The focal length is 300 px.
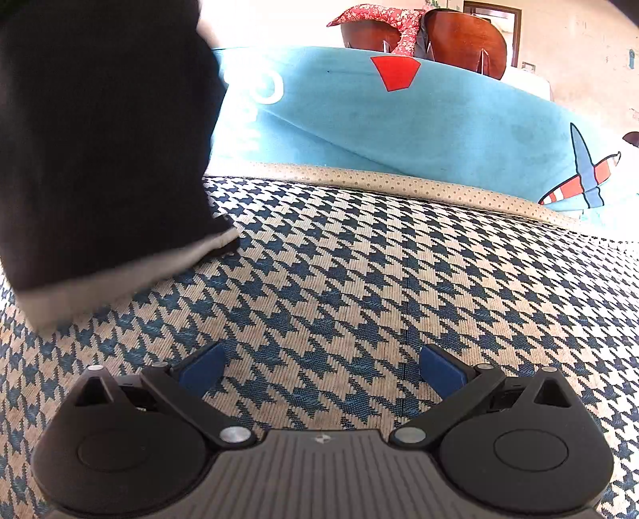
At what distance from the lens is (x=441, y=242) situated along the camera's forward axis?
8.98 inches

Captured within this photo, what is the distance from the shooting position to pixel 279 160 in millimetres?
331

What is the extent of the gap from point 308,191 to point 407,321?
17.9 cm

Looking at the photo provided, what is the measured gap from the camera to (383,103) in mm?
293

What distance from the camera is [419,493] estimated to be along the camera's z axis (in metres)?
0.039

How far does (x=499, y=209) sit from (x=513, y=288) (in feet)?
0.480

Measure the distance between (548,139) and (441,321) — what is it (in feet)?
1.067

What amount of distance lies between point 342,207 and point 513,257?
16.2 cm

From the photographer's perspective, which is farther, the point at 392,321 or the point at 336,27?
the point at 336,27

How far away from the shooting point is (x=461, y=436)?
0.052m

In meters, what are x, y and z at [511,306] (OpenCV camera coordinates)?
(0.131, 0.019, 0.175)

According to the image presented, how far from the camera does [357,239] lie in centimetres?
22.4

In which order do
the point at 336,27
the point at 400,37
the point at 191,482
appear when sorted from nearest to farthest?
the point at 191,482 → the point at 400,37 → the point at 336,27

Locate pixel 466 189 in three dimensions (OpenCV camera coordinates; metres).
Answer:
(0.169, -0.104, 0.307)

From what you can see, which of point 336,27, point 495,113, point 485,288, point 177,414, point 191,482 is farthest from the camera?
point 336,27

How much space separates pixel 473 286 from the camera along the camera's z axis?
18.9 cm

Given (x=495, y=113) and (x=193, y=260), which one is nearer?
(x=193, y=260)

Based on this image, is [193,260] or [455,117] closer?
[193,260]

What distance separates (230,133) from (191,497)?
0.370 meters

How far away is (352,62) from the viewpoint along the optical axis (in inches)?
11.07

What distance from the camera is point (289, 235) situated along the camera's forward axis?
0.224 meters

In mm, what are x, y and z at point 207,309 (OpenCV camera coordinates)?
(-68, 19, 168)

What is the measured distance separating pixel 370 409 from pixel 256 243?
0.143 metres
